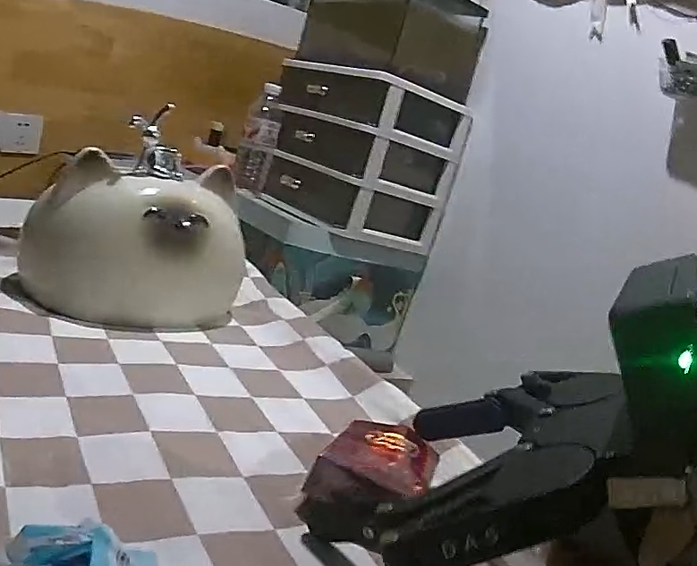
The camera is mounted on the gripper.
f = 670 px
how far is the spot at column 673, row 27 from the spot at column 95, row 435 in real life
(Unit: millimetres) 995 millimeters
how far is the spot at column 130, row 495 from the spot at column 332, row 248 in real life
(Unit: millimetres) 896 millimeters
how far is the spot at column 209, row 140 from the spot at column 224, row 66 in real life
(Unit: millimetres) 185 millimeters
Work out which of the spot at column 209, row 140 and the spot at column 332, row 248 is closer to the camera. the spot at column 332, row 248
Say the depth of the spot at column 673, row 27. (Unit: millimetres) 893 millimeters
Identify the one closer to the camera: the spot at column 95, row 435 or the spot at column 505, row 354. the spot at column 95, row 435
How far does the spot at column 224, row 66 lie from the point of view of this shot? (Unit: millimetres) 1508 millimeters
